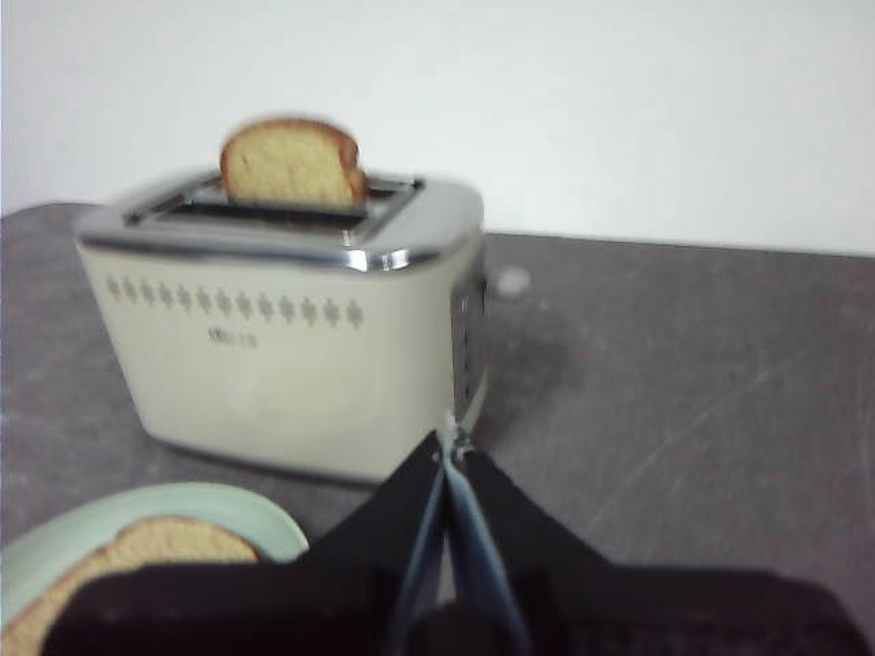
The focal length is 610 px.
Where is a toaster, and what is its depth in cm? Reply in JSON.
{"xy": [302, 338], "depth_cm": 35.4}
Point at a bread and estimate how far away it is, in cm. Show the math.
Pixel: (280, 160)
Edges: (222, 157), (356, 164)
Span in the image = √((356 - 222)² + (164 - 157)²) = 134 px
Real span ≈ 9.1 cm
Depth = focal length · real span / span in the image = 610 · 9.1 / 134 = 41.4 cm
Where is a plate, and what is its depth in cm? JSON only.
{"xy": [56, 545], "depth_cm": 37.7}
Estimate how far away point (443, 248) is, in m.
0.339
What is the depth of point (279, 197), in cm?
40.7
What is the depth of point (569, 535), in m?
0.089
